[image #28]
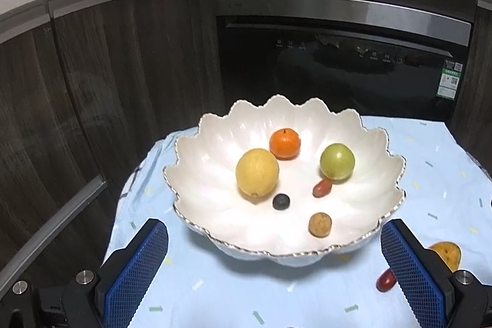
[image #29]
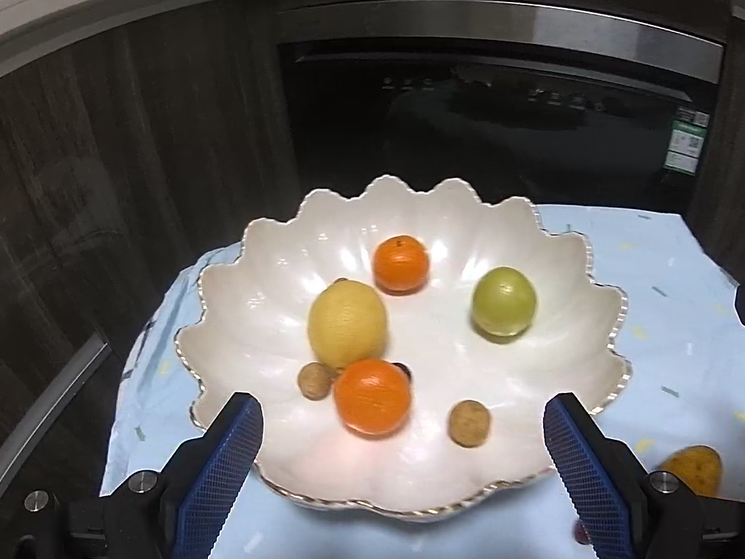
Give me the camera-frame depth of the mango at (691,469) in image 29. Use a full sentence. The mango at (691,469) in image 29 appears at a camera distance of 17.9 cm.
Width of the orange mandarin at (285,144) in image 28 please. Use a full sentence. The estimated width of the orange mandarin at (285,144) in image 28 is 4.5 cm.
